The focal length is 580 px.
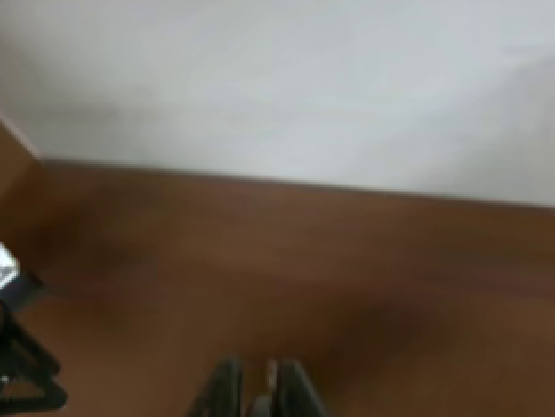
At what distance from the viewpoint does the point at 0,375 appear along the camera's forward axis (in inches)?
19.48

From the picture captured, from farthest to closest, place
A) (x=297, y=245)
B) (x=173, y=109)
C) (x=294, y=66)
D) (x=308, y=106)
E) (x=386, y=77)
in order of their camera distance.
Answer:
(x=173, y=109), (x=297, y=245), (x=308, y=106), (x=294, y=66), (x=386, y=77)

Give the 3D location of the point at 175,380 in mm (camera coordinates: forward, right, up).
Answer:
(684, -120, -200)

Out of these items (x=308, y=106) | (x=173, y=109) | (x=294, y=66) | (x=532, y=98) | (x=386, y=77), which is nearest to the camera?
(x=532, y=98)

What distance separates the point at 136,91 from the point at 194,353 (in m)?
0.40

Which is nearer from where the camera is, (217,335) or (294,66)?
(294,66)

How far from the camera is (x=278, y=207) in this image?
808mm

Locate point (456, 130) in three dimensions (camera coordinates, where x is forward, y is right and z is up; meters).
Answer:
(0.604, 0.187, 0.081)

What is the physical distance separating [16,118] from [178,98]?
525mm

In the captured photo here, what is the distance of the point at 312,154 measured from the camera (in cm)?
76.1

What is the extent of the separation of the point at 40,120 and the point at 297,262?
0.66 metres

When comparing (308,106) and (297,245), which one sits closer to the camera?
(308,106)

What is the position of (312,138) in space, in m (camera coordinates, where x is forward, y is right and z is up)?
(0.733, 0.044, 0.090)

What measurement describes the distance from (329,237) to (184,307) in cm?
21.0

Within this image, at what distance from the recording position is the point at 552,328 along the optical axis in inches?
21.17

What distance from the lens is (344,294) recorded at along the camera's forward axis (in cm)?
66.2

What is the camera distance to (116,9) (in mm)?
718

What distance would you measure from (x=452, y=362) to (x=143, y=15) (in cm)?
52.8

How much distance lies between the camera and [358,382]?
1.919ft

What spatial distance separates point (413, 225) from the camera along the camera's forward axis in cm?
68.8

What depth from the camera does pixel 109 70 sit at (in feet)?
2.77

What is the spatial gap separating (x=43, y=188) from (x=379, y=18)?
2.779 ft

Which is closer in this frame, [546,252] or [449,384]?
[449,384]
